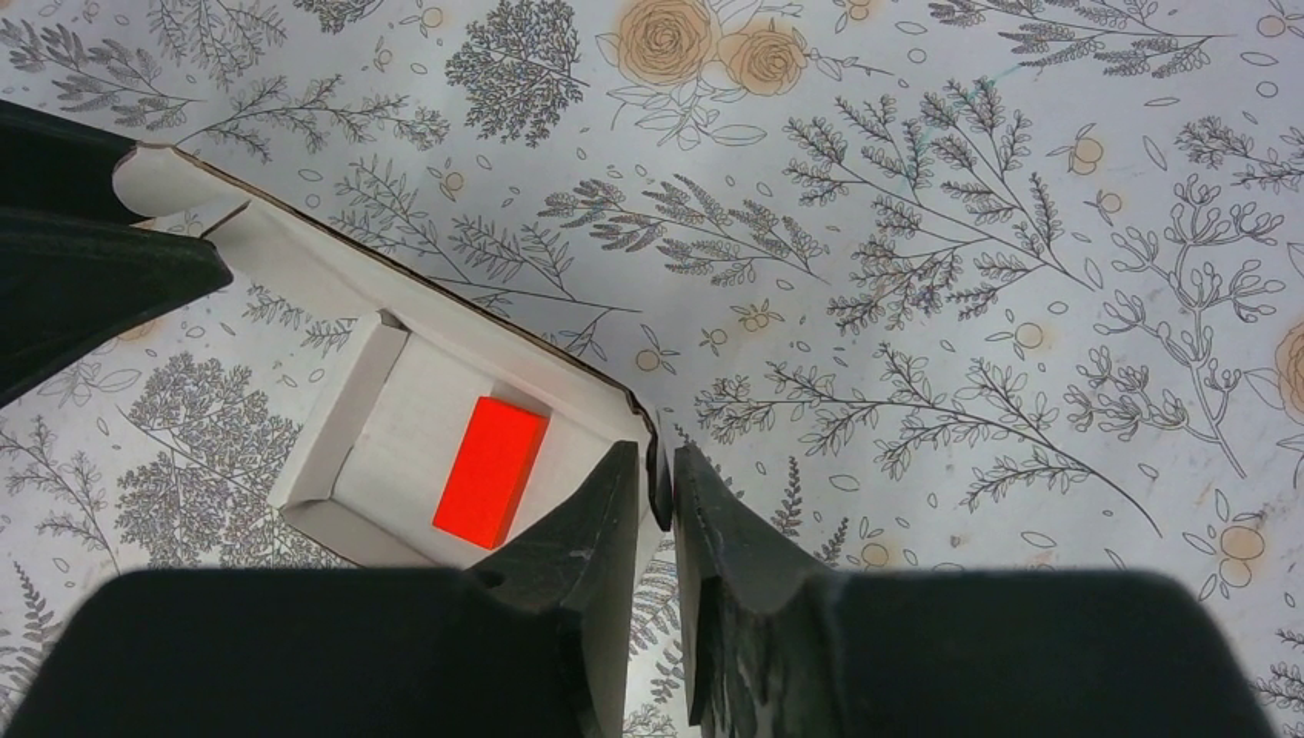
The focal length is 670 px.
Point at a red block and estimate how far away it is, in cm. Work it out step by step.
Pixel: (505, 429)
Edge pixels: (465, 539), (515, 406)
Size in pixels = sqrt((515 - 465)^2 + (539 - 406)^2) = 142 px
Actual size: about 5.1 cm
Depth = focal length * actual size / size in pixels = 670 * 5.1 / 142 = 24.1 cm
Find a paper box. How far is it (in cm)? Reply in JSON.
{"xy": [372, 431], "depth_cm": 26.0}
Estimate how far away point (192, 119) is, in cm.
28.6
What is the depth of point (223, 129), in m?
0.283
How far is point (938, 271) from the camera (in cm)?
23.7
